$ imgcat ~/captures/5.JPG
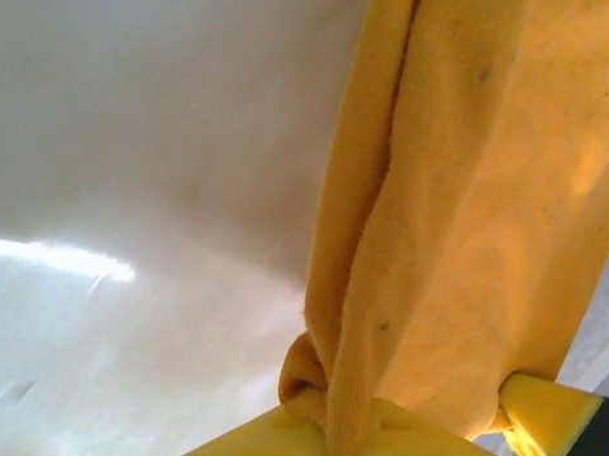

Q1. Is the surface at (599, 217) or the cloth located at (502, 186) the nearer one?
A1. The cloth located at (502, 186)

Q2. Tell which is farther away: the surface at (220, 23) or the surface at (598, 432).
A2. The surface at (598, 432)

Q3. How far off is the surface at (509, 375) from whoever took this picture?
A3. About 21.5 centimetres

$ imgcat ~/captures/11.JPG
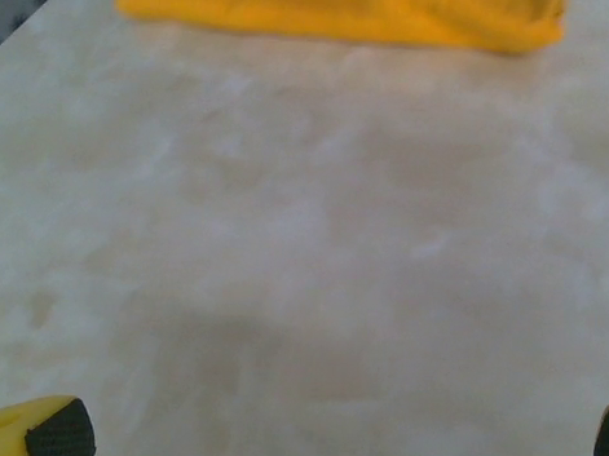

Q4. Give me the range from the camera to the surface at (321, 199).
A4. About 19.1 centimetres

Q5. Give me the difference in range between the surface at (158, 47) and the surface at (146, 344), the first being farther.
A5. About 8.7 centimetres

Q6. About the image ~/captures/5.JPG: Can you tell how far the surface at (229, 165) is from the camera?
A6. About 10.5 centimetres

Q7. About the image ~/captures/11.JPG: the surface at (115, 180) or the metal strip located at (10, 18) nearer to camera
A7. The surface at (115, 180)

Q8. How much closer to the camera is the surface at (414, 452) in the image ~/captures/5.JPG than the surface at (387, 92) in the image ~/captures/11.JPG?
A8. 15.1 centimetres

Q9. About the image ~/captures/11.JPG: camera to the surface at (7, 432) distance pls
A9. About 7.8 centimetres

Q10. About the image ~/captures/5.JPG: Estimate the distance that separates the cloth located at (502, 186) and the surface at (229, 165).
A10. About 8.4 centimetres

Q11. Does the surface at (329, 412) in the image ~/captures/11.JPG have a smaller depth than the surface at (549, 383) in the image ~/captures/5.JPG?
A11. Yes

